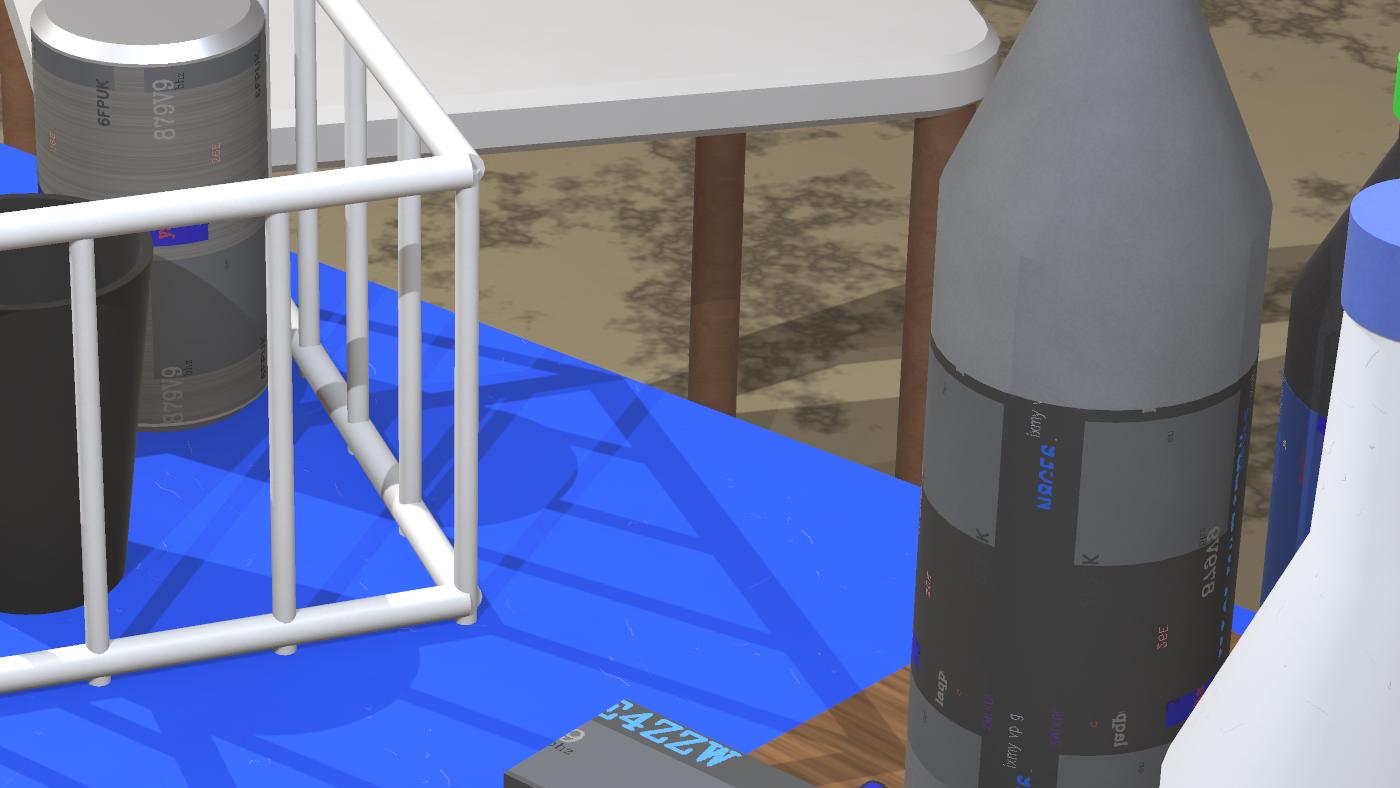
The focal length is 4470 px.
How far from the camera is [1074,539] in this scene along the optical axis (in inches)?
40.15

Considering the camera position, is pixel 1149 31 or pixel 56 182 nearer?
pixel 1149 31

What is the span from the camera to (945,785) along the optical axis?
1068 mm

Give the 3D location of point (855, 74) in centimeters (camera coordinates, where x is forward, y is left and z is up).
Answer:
(202.3, -7.0, 14.5)

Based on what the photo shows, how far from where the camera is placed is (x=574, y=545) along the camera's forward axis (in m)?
1.25

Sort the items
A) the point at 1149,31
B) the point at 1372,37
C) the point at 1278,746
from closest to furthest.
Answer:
1. the point at 1278,746
2. the point at 1149,31
3. the point at 1372,37

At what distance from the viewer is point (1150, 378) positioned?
100.1 centimetres

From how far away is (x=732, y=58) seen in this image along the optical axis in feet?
6.64

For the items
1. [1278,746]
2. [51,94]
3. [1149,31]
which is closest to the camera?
[1278,746]

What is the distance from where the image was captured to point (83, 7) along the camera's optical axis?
1.26 meters

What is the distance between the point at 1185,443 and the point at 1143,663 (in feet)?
0.19

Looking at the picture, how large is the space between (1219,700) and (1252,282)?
0.24 metres

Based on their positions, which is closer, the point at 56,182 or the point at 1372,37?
the point at 56,182

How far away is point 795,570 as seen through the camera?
123.6 centimetres

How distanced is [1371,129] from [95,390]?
81.29 inches

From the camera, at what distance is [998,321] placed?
100.4 centimetres

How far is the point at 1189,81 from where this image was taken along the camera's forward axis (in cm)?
98.9

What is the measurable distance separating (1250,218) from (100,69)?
0.38 meters

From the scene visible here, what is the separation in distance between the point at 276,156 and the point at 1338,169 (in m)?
1.24

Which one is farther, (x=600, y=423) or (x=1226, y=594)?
(x=600, y=423)

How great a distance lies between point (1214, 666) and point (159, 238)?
14.17 inches

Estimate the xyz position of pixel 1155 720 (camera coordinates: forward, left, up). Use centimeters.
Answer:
(104.7, -10.7, -7.6)

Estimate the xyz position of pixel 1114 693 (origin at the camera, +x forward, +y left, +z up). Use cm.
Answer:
(104.0, -9.6, -7.0)
